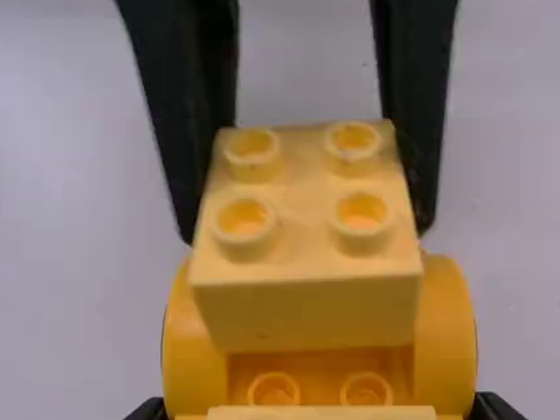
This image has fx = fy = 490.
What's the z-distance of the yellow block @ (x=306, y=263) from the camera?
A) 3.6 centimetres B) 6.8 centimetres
B)

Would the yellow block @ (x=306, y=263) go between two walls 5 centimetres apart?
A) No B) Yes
B)

